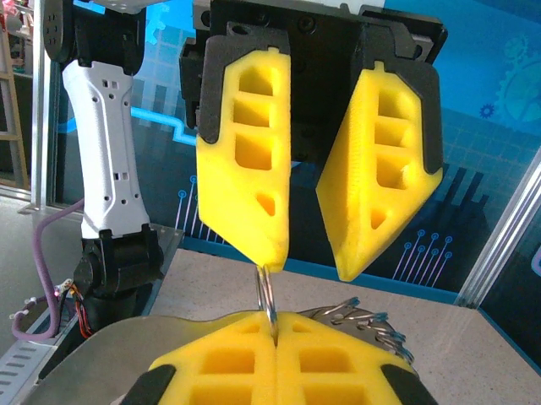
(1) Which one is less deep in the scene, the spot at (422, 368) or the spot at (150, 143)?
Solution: spot at (422, 368)
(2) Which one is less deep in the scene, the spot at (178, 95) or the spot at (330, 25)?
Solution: spot at (330, 25)
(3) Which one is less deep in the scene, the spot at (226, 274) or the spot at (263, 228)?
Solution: spot at (263, 228)
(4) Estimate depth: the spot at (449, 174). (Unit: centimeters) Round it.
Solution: 74
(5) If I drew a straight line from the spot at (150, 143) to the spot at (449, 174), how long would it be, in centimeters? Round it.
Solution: 65
